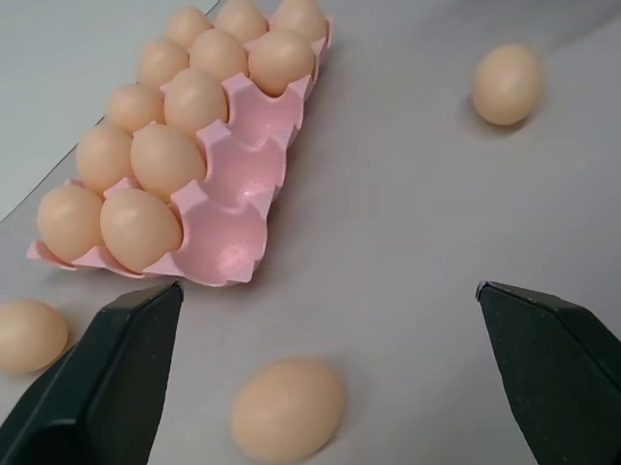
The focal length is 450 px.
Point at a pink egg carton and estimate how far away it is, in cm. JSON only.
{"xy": [221, 209], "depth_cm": 23.7}
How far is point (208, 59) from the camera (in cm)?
28.5
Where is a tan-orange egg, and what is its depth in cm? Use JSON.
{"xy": [141, 229], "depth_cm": 22.2}
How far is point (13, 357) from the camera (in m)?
0.21
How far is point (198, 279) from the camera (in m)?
0.22
